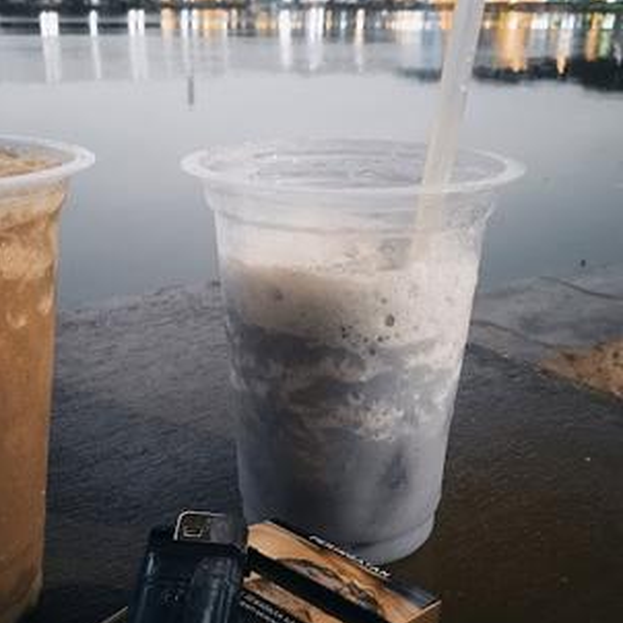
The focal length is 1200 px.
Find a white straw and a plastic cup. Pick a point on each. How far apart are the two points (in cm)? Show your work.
White straw: pixel (467, 21), depth: about 31.6 cm
Plastic cup: pixel (345, 326), depth: about 32.7 cm
Gap across the image: about 8.6 cm
Depth gap = 32.7 - 31.6 = 1.1 cm
Total distance = sqrt(gap across the image^2 + depth gap^2) = sqrt(8.6^2 + 1.1^2) = 8.7 cm
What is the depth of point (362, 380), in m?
0.330
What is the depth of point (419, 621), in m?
0.294
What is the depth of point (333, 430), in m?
0.335
